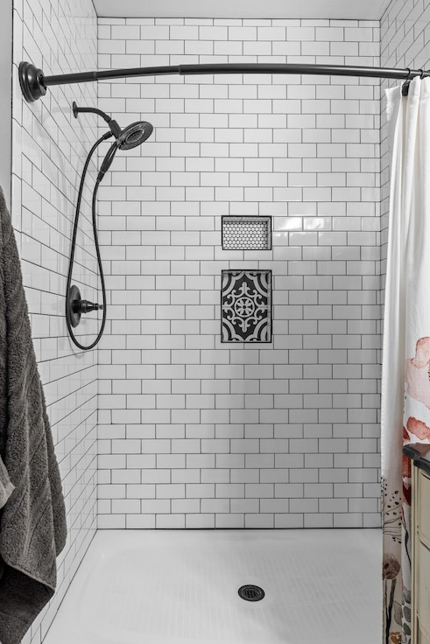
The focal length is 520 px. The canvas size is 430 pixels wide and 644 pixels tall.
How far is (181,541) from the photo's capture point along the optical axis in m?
2.41

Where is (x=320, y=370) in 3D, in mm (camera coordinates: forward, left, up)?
(2549, -509, -237)

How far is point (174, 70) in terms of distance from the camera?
149 cm

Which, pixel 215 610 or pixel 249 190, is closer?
pixel 215 610

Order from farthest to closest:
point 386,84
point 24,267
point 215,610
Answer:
point 386,84 → point 215,610 → point 24,267

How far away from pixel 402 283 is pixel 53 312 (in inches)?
44.0

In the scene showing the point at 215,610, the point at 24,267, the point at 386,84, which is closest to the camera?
the point at 24,267

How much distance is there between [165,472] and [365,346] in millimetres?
1157

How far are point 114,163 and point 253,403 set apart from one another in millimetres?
1341

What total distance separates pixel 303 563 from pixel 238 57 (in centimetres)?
238

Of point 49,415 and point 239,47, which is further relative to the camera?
point 239,47

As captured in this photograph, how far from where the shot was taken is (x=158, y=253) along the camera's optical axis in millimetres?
2510

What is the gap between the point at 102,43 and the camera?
2.53 metres

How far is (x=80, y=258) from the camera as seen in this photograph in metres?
2.15

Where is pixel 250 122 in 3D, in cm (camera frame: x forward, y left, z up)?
(254, -17, 96)

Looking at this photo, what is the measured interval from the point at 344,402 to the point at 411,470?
3.80 feet

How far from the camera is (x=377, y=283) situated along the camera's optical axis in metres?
2.58

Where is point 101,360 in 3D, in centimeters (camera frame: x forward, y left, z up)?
(250, 55, -19)

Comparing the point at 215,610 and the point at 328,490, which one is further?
the point at 328,490

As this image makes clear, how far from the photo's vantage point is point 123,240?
2505 millimetres

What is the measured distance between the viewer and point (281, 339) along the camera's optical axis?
2544 mm

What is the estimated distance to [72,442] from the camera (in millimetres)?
2014

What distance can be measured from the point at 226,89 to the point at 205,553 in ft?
7.13
